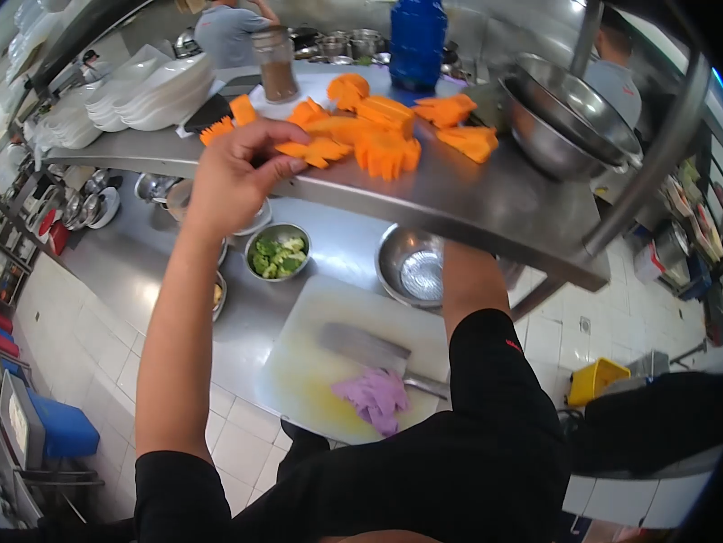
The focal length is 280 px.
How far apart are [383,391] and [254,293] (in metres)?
0.42

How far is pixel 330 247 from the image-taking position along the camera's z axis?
77.7 centimetres

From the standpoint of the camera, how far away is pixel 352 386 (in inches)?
20.99

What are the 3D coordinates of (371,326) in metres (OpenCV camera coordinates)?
(0.024, 0.124, 0.620)

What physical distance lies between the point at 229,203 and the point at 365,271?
1.847 ft

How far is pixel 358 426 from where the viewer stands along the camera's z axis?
51.1 cm

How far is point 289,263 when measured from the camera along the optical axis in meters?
0.67

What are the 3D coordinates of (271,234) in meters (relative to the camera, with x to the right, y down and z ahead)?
(-0.246, -0.101, 0.727)

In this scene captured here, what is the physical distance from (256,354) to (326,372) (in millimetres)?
184

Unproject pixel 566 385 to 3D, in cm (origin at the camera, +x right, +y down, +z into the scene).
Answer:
(135.6, 72.6, 132.6)

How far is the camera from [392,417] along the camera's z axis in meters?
0.50

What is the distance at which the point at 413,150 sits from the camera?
0.741 ft

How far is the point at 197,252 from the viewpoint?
0.20 metres

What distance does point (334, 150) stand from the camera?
0.23 m

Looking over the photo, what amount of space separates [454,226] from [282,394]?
1.725 ft

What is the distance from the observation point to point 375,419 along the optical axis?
0.50 metres
